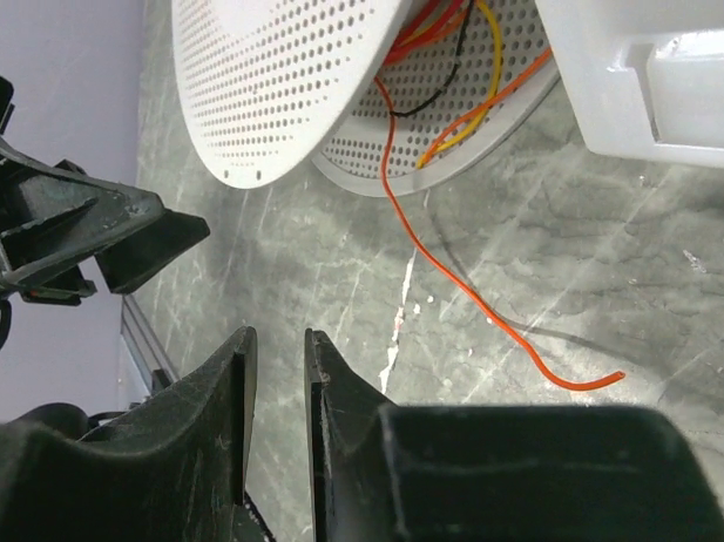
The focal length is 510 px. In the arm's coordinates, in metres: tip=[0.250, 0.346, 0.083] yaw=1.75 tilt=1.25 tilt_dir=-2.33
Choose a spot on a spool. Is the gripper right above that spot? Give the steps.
Spool: at (286, 82)
Spot straight below the gripper: (464, 330)
Offset right in the image ≈ -0.006 m
Offset up in the image ≈ 0.080 m
Image right, in the arm's axes = (cos(yaw), sin(yaw)) = (cos(1.75), sin(1.75)) = (-0.178, 0.984)
Image up, in the arm's axes = (-sin(yaw), cos(yaw)) = (-0.984, -0.178)
Move = offset right * image right + offset up * image up = -0.006 * (-0.178, 0.984) + 0.080 * (-0.984, -0.178) = (-0.078, -0.020) m
Target = tip + move = (0.250, 0.346) + (-0.078, -0.020) = (0.172, 0.326) m
Distance to move = sqrt((-0.078)^2 + (-0.020)^2) = 0.081 m
Lined up (within 0.02 m)? 0.081 >= 0.02, so no
